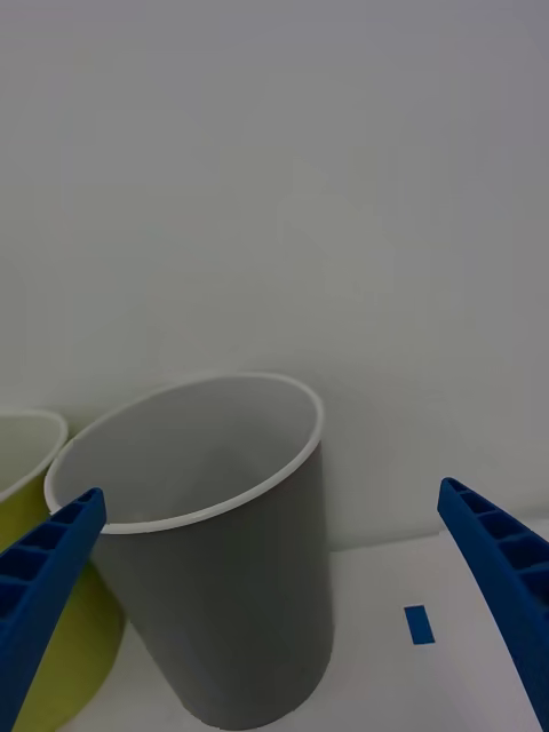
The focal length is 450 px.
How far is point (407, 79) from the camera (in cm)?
34.2
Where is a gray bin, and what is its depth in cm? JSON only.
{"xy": [213, 538], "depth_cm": 25.8}
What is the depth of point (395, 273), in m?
0.396
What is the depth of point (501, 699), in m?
0.338
